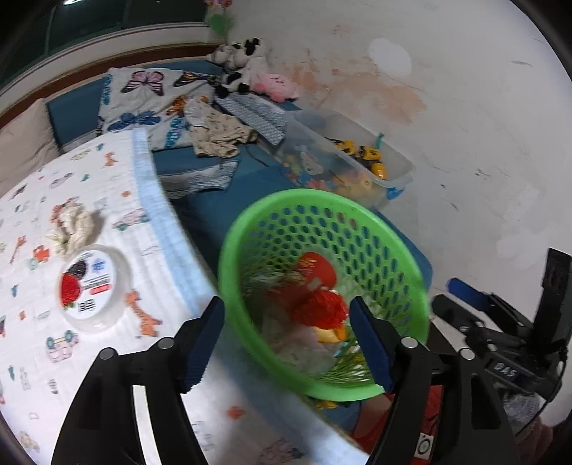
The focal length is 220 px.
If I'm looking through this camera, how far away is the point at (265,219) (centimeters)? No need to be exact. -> approximately 28 centimeters
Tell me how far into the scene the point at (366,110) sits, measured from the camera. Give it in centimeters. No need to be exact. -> approximately 72 centimeters
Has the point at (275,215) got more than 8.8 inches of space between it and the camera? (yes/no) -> yes
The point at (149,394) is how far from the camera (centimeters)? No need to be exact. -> approximately 5 centimeters
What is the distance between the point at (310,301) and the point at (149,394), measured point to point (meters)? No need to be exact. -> approximately 0.25 meters
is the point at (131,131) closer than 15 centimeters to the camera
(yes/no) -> no
